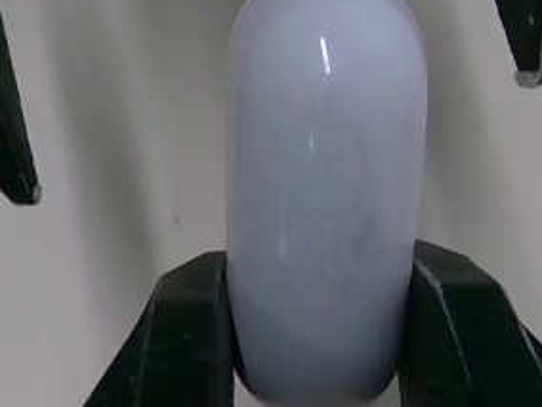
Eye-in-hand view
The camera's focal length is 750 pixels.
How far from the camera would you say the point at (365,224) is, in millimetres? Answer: 76 mm
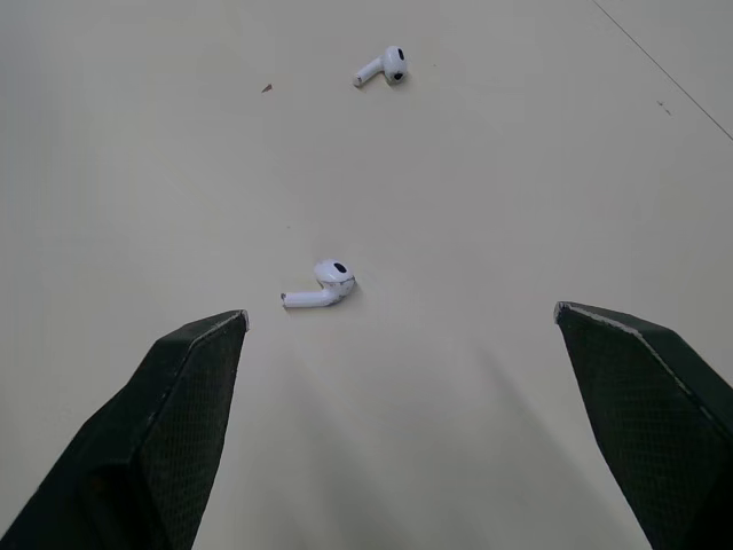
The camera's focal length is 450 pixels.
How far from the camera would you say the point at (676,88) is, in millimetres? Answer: 247 mm
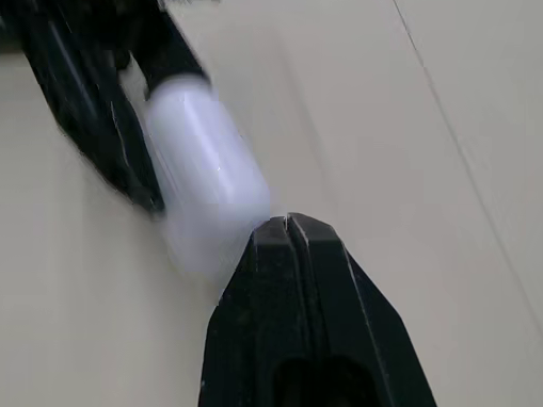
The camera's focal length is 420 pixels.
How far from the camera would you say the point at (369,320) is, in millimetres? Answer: 63 mm
